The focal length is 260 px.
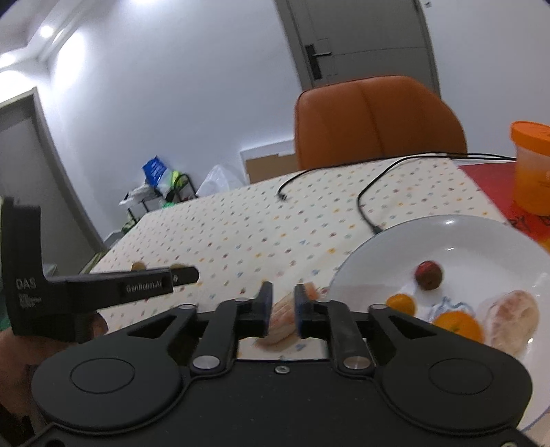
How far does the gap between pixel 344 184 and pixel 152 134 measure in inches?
73.10

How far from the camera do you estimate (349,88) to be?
574mm

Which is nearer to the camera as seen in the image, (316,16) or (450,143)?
(450,143)

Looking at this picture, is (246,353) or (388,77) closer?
(246,353)

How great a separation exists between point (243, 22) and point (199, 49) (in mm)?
344

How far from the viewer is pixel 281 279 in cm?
26.4

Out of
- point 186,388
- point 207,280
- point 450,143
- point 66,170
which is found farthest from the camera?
point 66,170

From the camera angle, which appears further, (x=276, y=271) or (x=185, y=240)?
(x=185, y=240)

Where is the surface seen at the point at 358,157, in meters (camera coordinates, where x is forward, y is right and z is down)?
(0.576, 0.180, -0.164)

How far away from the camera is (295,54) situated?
130.2 cm

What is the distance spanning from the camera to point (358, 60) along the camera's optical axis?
1255mm

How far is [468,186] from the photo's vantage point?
11.81 inches

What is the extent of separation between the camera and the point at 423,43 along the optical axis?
1.091m

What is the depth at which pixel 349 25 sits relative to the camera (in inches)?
44.69

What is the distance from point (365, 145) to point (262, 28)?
49.62 inches

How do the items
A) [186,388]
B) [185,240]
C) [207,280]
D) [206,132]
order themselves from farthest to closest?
[206,132] → [185,240] → [207,280] → [186,388]

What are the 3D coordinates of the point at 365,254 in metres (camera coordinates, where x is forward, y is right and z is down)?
(0.211, 0.070, 0.023)

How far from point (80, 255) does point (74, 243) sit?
0.472 ft

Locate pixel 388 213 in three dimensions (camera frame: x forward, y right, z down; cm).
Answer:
(30.7, 13.5, -1.7)

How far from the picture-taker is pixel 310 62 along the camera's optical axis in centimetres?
131.7

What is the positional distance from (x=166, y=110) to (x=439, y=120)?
1.765m

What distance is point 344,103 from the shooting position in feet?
1.838

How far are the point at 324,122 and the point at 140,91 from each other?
1751 millimetres
